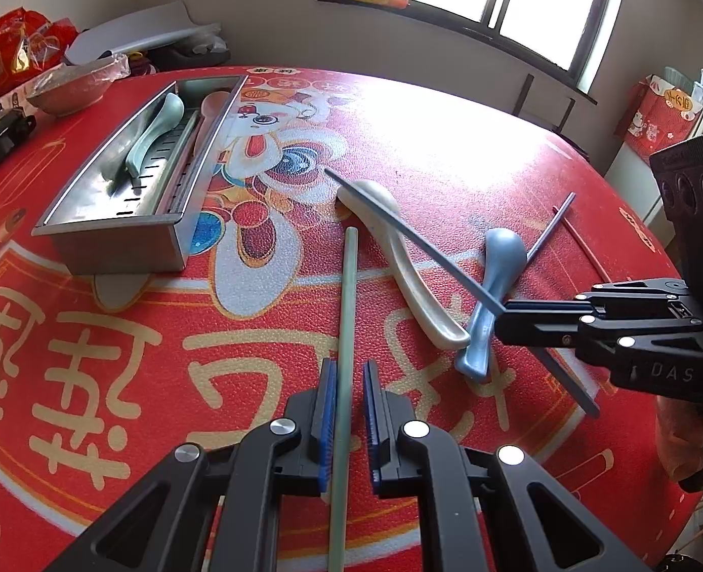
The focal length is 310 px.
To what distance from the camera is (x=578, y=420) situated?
0.131 m

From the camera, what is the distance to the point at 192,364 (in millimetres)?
120

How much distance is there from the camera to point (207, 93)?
28.8 cm

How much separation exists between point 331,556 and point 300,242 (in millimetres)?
158

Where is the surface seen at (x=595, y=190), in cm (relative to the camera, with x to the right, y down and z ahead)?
(43.4, -17.0, 41.0)

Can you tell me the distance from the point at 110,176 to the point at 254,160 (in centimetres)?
12.0

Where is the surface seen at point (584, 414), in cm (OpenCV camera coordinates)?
(13.8, 7.5, 13.5)

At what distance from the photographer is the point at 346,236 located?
0.613 ft

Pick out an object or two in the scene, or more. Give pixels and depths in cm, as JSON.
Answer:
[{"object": "pale green spoon", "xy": [155, 131], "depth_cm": 22.2}, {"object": "pinkish spoon", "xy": [210, 109], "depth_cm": 26.5}, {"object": "pale green chopstick", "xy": [344, 337], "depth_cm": 14.1}, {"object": "steel utensil tray", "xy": [147, 245], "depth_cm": 12.8}]

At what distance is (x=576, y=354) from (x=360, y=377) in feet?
0.325

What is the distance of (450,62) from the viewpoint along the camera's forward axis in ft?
3.455

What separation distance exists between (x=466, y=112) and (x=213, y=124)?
476 millimetres

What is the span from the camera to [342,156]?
25.9cm

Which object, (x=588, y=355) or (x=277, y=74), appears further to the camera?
(x=277, y=74)

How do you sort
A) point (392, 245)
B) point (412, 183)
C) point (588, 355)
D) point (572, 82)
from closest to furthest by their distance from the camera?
point (588, 355)
point (392, 245)
point (412, 183)
point (572, 82)

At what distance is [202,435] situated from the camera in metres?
0.102

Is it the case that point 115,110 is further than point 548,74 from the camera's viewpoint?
No

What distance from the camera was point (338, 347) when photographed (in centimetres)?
13.9
